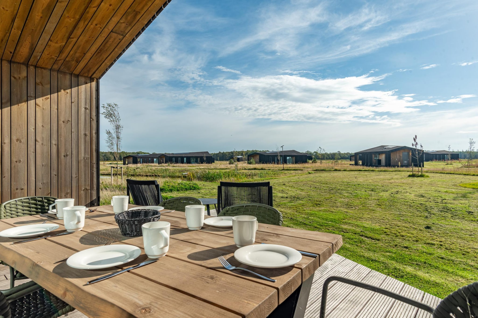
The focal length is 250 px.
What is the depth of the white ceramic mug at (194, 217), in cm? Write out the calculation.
Edge pixels: (194, 204), (194, 229)
Real size across the line of sight ≈ 13.3 cm
Size in pixels = 229 − 204 = 25 px
Depth = focal length × real size / size in pixels = 250 × 13.3 / 25 = 133.0 cm
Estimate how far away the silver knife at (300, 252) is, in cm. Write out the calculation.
Edge pixels: (261, 244), (317, 256)
Real size across the line of sight ≈ 22.0 cm
Size in pixels = √((317 − 261)² + (256 − 244)²) = 57 px
Depth = focal length × real size / size in pixels = 250 × 22.0 / 57 = 96.5 cm
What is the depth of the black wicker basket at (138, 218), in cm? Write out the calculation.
Edge pixels: (115, 219), (160, 214)
Real size across the line of sight ≈ 22.0 cm
Size in pixels = √((160 − 115)² + (219 − 214)²) = 45 px
Depth = focal length × real size / size in pixels = 250 × 22.0 / 45 = 122.2 cm
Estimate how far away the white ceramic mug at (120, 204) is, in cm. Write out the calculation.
Edge pixels: (116, 195), (116, 213)
Real size across the line of sight ≈ 11.6 cm
Size in pixels = 213 − 195 = 18 px
Depth = focal length × real size / size in pixels = 250 × 11.6 / 18 = 161.1 cm
